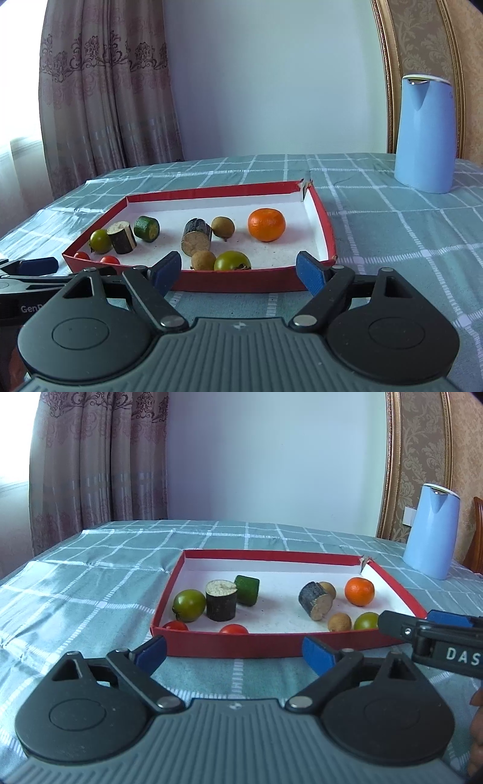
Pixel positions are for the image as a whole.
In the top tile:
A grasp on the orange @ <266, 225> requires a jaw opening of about 4.5 cm.
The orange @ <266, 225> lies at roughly 25.7 cm from the camera.
